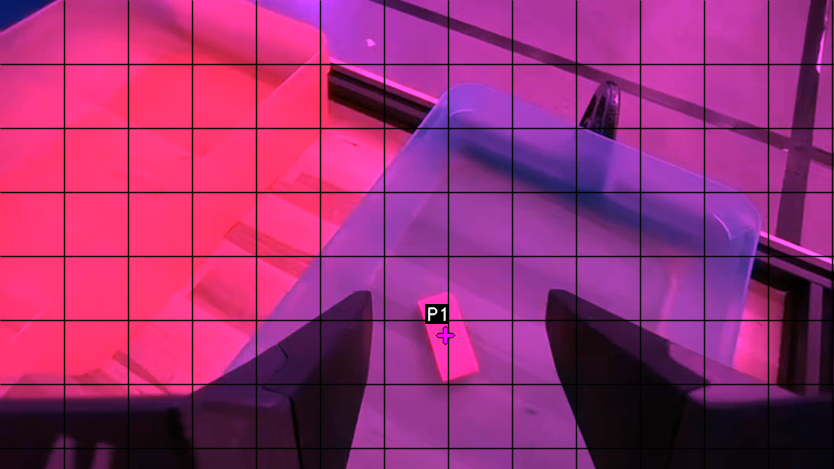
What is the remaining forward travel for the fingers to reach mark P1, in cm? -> 11.1 centimeters
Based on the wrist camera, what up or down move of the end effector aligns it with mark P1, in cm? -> down: 8.3 centimeters
